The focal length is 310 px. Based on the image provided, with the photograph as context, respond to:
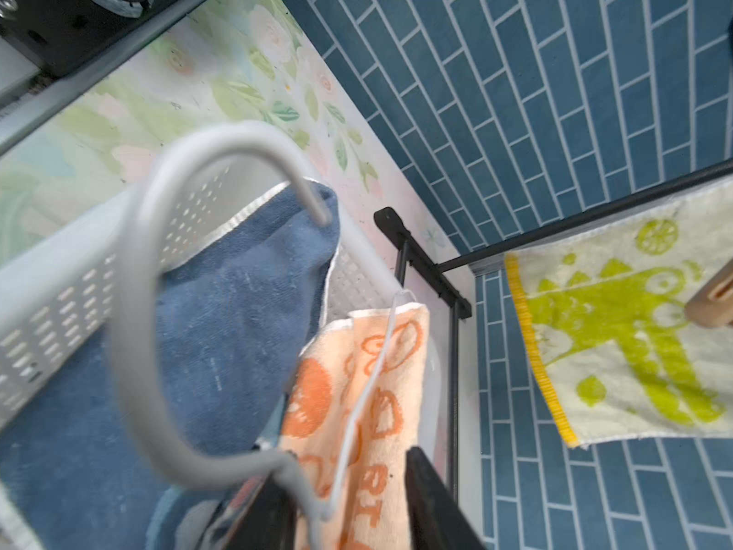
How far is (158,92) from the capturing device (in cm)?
25.9

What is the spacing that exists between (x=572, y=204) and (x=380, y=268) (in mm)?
626

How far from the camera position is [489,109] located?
58.0 cm

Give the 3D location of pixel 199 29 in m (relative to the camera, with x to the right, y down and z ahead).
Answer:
(-0.174, -0.236, 0.313)

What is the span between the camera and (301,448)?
0.179 meters

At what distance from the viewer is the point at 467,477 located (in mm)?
518

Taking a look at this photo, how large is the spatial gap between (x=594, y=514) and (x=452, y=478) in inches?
8.98

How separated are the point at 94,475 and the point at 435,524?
191 mm

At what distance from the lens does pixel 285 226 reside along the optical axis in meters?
0.216

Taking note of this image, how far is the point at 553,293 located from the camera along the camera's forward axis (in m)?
0.368

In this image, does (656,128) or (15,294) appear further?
(656,128)

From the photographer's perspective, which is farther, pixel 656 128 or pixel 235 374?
pixel 656 128

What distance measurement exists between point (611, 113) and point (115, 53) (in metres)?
0.696

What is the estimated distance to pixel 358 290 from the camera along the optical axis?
0.273 meters

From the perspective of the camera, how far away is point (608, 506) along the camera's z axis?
0.486 metres

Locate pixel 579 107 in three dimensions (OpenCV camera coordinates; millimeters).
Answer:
(357, -263, 560)

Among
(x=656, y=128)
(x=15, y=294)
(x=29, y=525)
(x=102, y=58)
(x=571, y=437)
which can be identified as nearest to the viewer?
(x=15, y=294)
